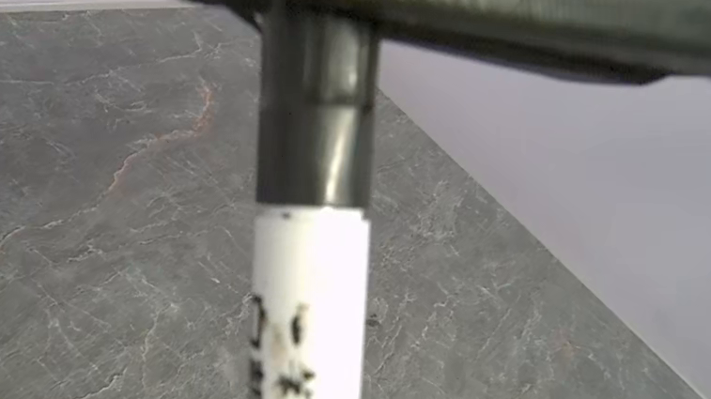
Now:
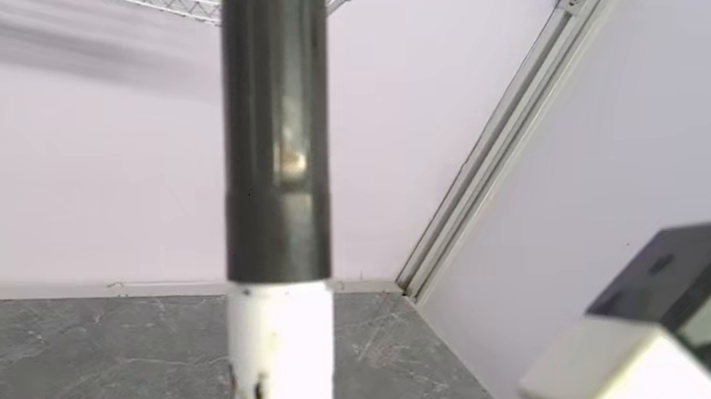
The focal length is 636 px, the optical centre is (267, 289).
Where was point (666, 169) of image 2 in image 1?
out of view
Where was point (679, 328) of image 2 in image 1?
moved
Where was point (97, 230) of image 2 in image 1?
out of view
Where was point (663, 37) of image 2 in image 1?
out of view
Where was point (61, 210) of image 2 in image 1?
out of view
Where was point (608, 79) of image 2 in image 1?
out of view
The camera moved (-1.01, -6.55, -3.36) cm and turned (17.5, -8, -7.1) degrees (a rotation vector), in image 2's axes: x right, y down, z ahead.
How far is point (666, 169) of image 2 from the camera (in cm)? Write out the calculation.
In image 1: out of view, so can't triangulate
Depth ≈ 63.8 cm
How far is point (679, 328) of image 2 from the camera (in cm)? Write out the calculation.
In image 1: it moved, so can't triangulate
Depth ≈ 10.2 cm
